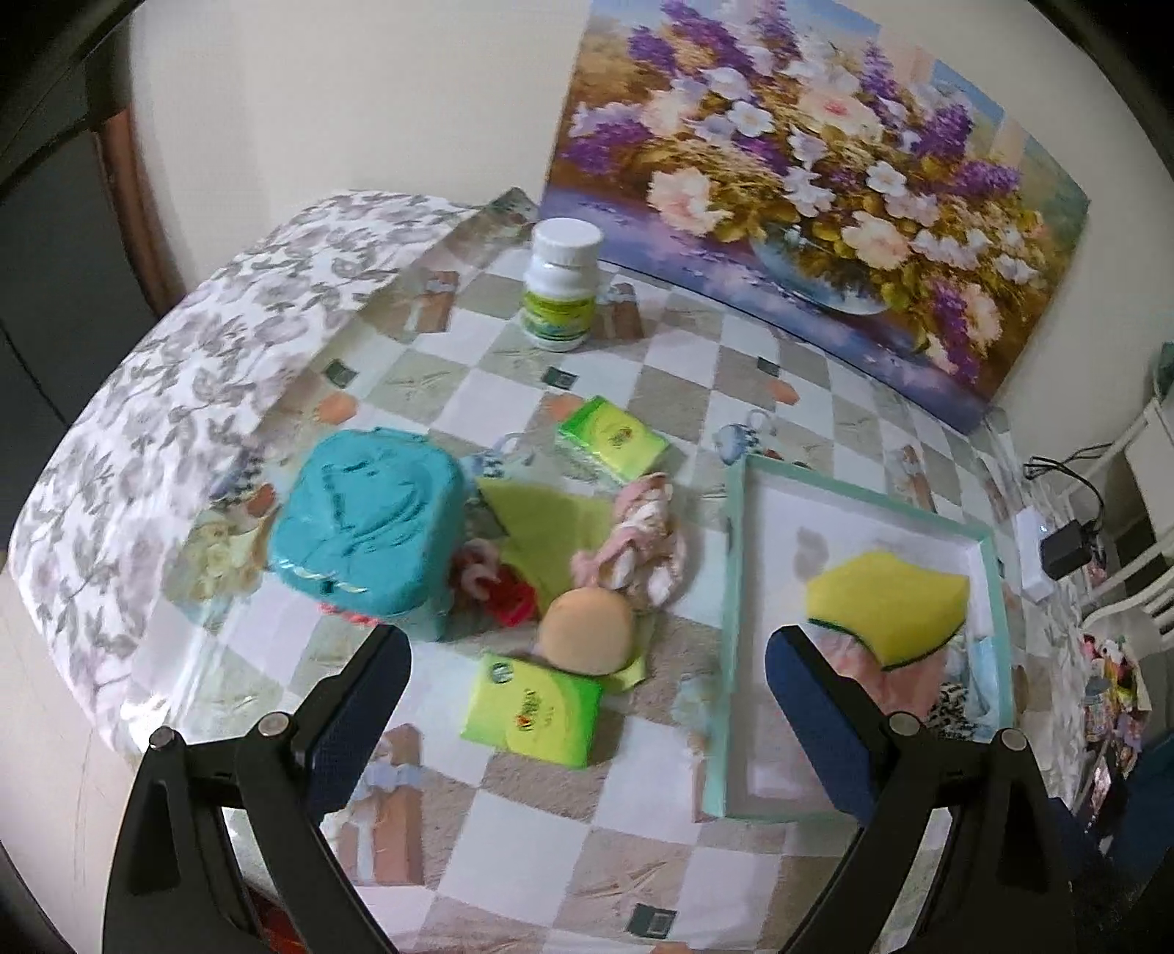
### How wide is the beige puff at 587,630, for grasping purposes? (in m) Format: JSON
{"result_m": 0.050}

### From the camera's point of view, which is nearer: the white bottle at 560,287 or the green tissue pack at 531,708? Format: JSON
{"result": "green tissue pack"}

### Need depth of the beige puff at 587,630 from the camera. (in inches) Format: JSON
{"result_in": 8.8}

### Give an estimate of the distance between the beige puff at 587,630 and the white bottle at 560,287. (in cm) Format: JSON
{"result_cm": 23.8}

